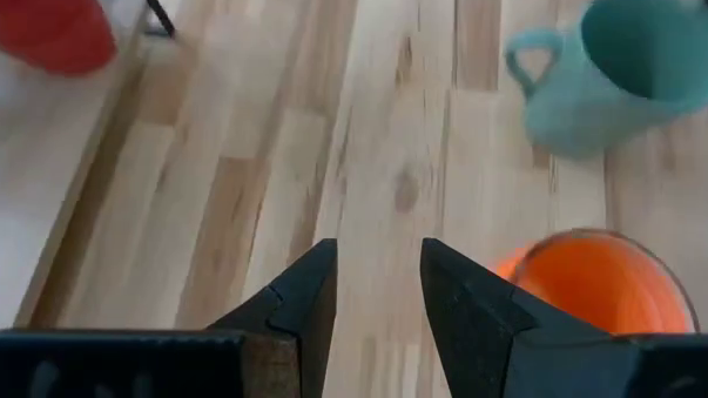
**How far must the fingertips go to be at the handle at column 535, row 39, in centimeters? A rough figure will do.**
I'd put it at 21 cm.

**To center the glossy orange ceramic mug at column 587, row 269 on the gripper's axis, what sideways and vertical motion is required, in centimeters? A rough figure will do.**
Move 12 cm to the right and 5 cm down.

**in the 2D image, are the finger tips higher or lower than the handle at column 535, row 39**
In the 2D image, the finger tips appear lower than the handle at column 535, row 39.

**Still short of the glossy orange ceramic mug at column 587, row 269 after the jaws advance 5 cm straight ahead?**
yes

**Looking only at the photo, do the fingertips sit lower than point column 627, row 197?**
Yes.

